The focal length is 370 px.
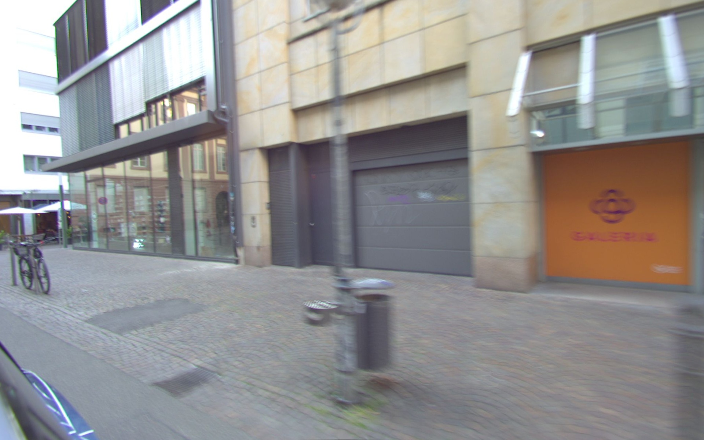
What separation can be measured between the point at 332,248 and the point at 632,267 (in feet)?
19.4

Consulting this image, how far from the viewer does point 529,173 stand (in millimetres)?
6013

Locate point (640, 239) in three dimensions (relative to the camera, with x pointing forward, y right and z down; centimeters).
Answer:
(585, 470, 32)

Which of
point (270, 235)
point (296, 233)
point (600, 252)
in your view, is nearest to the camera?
point (600, 252)

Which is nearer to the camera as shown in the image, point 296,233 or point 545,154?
point 545,154

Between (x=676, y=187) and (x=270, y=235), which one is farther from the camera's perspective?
(x=270, y=235)

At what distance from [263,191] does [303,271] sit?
2.43 meters

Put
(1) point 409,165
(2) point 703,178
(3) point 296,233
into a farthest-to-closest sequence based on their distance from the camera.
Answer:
(3) point 296,233 → (1) point 409,165 → (2) point 703,178

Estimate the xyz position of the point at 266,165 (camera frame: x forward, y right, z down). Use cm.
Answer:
(984, -217, -139)

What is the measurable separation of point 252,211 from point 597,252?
7.72 meters

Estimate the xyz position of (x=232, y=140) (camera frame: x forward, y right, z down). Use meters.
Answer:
(9.96, -3.10, -2.07)

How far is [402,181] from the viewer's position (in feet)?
26.3

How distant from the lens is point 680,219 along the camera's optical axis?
5.55 m

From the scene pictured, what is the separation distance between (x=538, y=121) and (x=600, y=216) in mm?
1887

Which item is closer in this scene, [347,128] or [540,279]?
[347,128]

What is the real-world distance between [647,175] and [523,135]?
2.01 metres

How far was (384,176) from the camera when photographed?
327 inches

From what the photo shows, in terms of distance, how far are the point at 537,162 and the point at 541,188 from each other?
469 mm

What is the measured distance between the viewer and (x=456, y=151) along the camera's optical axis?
7.14 m

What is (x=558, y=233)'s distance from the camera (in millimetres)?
6524

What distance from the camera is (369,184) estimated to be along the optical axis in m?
8.48

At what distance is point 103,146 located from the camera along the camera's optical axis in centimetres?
1531

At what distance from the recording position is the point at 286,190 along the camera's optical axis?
9.49m
